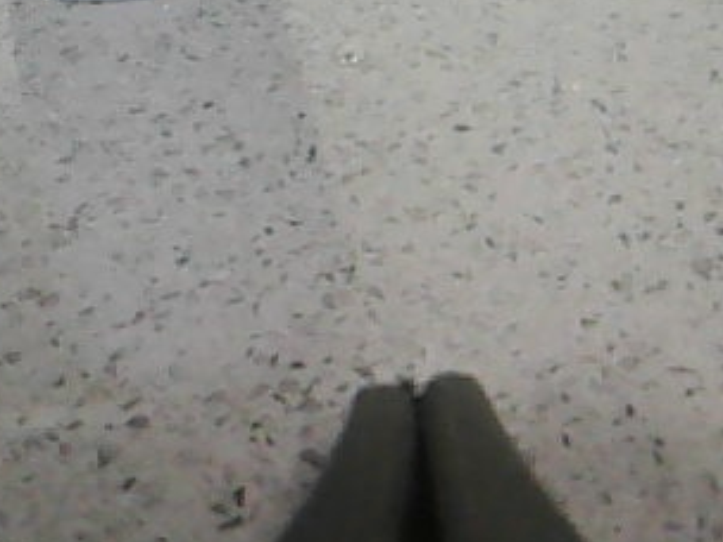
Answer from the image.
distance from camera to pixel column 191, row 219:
18.8 centimetres
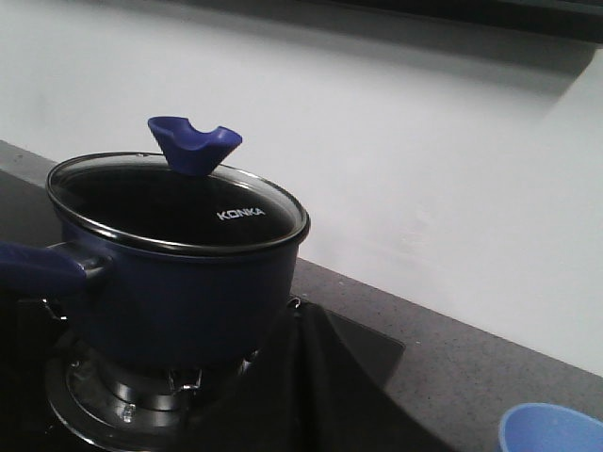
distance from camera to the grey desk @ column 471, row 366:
45.6 centimetres
